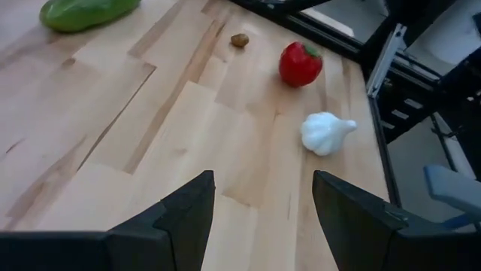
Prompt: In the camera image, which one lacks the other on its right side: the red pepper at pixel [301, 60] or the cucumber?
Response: the red pepper

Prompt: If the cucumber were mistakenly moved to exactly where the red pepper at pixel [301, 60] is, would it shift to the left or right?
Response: right

